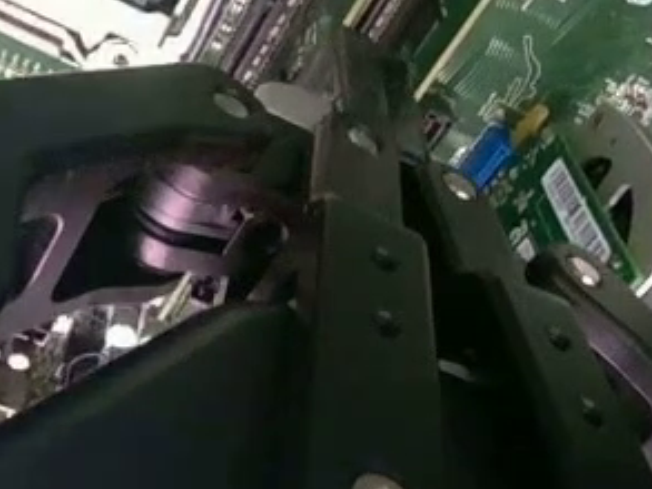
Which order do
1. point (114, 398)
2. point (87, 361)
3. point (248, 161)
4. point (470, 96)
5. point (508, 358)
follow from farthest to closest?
point (87, 361)
point (470, 96)
point (248, 161)
point (508, 358)
point (114, 398)

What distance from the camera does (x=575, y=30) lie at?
0.672ft

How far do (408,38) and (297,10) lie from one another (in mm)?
27

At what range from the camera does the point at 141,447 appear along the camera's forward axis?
0.07 metres

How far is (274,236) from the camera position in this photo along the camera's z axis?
0.394ft

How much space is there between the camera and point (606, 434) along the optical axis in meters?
0.09

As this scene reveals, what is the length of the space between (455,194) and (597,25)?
95 mm

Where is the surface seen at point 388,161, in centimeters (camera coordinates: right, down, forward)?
(0.9, -1.2, 12.9)

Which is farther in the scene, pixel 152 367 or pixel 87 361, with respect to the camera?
pixel 87 361

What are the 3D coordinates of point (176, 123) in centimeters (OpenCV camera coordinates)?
(-1.8, -1.5, 10.7)

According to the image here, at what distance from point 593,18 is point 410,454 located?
6.17 inches

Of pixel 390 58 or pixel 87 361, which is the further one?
pixel 87 361

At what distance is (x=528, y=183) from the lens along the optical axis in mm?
201

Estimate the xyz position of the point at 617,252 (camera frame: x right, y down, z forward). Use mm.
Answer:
(53, 1, 165)

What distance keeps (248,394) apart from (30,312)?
0.03 metres

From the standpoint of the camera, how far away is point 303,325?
8.7 centimetres

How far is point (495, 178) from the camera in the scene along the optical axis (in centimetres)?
21.4

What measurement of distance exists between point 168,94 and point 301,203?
2.3cm

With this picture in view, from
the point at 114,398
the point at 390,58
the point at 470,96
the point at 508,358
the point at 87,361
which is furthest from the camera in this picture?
the point at 87,361

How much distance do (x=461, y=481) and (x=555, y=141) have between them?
0.418 feet

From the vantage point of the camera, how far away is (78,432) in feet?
0.23

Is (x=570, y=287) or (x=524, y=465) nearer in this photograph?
(x=524, y=465)

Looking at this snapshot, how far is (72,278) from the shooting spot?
10.4cm
